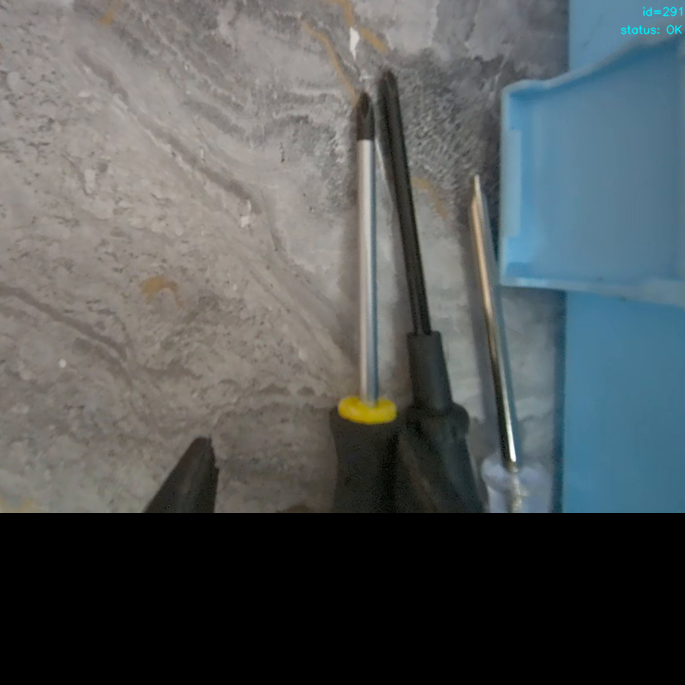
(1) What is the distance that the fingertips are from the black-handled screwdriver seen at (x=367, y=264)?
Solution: I estimate 48 millimeters.
